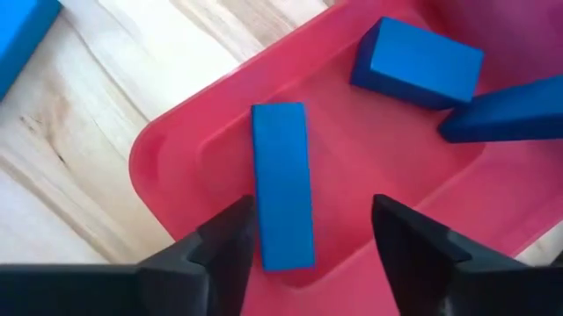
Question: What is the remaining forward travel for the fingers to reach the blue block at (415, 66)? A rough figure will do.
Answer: Approximately 2 in.

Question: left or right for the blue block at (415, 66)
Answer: Right.

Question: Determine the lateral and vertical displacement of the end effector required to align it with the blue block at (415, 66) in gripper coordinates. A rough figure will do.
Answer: Right 2 in, up 2 in.

